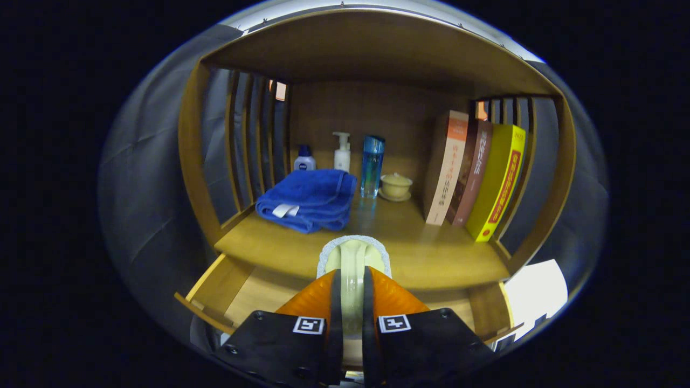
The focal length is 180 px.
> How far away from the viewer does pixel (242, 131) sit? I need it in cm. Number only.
28.6
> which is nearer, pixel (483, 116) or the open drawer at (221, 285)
open drawer at (221, 285)
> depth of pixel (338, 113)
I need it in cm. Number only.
43.6
